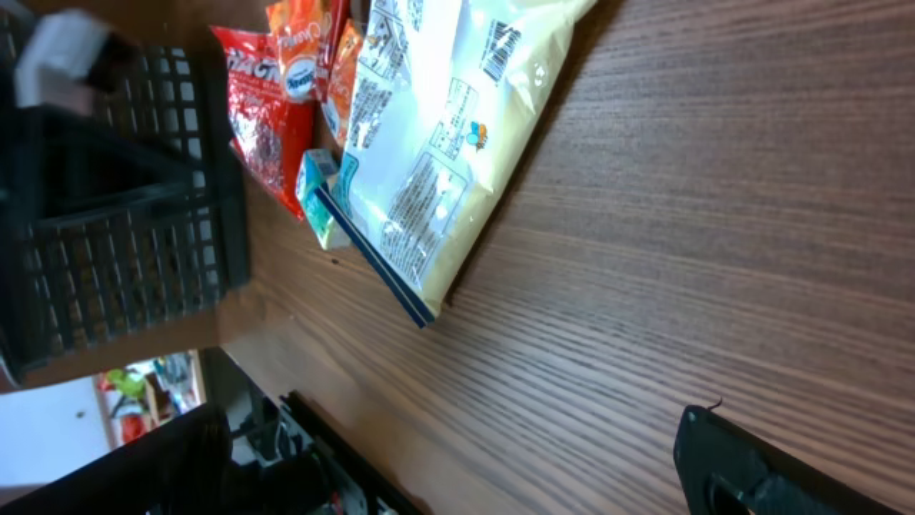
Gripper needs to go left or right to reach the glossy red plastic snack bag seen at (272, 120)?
left

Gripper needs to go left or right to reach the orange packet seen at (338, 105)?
left

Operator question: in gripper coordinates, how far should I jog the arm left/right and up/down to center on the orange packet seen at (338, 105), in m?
left by 0.082 / up by 0.033

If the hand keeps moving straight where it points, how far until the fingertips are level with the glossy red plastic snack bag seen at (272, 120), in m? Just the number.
0.347

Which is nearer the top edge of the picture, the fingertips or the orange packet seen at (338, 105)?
the orange packet seen at (338, 105)

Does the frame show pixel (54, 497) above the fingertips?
no

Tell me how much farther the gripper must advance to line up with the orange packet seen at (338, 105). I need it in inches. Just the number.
10.5

